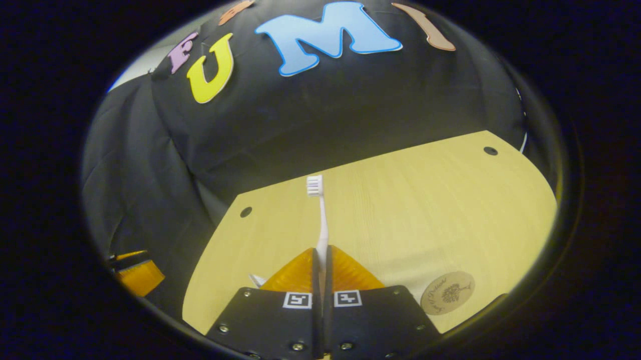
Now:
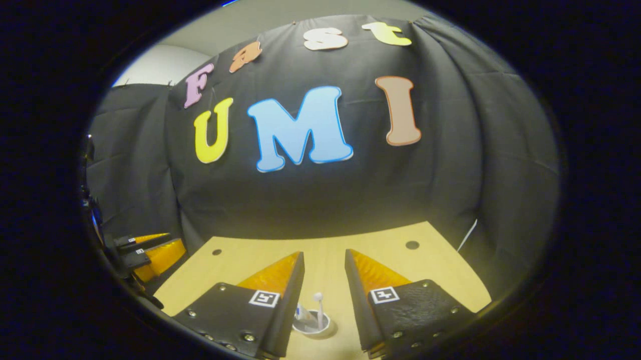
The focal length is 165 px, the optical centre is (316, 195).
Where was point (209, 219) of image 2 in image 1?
[228, 173]
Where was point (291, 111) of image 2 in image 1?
[312, 18]
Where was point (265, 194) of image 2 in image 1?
[299, 107]
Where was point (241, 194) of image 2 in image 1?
[264, 119]
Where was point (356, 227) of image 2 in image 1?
[422, 137]
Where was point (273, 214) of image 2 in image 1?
[314, 133]
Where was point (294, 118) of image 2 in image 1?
[319, 21]
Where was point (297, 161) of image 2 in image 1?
[336, 54]
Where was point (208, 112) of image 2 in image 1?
[202, 57]
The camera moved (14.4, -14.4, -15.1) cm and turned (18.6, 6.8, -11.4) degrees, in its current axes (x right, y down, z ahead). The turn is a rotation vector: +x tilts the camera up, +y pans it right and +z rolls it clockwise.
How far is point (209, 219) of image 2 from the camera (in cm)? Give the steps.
In image 1: (228, 173)
Lens distortion: too large to triangulate
Depth by eye ≈ 76.5 cm
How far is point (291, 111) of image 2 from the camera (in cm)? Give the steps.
In image 1: (312, 18)
Lens distortion: too large to triangulate
Depth by eye ≈ 48.3 cm
